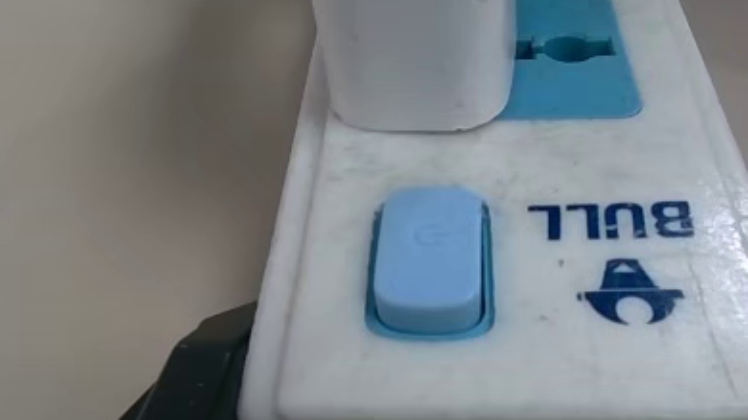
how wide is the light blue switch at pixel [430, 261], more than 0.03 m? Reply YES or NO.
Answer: NO
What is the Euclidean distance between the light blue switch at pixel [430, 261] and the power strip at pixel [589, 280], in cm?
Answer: Around 1.7 cm.
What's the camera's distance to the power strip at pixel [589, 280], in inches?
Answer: Depth: 3.1 in.
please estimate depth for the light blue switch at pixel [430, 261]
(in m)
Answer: Approximately 0.076 m.
